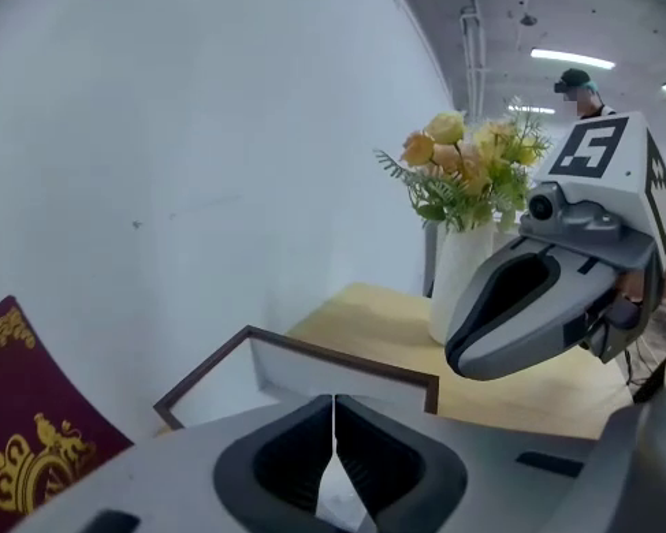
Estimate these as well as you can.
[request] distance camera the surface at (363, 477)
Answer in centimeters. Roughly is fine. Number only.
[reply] 6
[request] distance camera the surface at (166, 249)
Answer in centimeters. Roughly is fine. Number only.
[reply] 18
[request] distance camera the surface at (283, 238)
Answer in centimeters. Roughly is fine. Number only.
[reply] 32
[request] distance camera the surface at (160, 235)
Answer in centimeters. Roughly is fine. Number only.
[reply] 18
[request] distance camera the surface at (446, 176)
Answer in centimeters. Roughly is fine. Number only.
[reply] 19
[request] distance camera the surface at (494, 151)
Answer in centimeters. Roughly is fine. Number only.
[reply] 16
